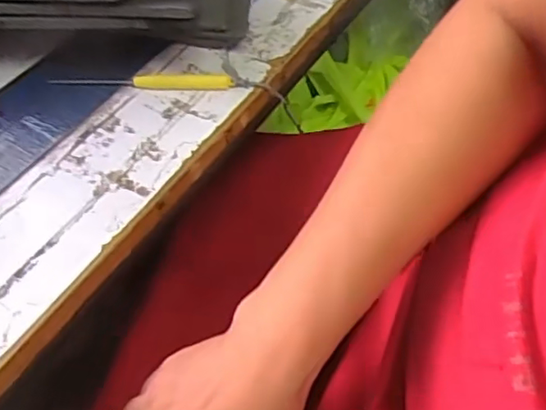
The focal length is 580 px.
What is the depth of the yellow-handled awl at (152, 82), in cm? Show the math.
Endpoints: (48, 82), (234, 82)
Real size ≈ 14.3 cm
Size in pixels = 234 - 48 = 186 px
Depth = focal length · real size / size in pixels = 580 · 14.3 / 186 = 44.6 cm
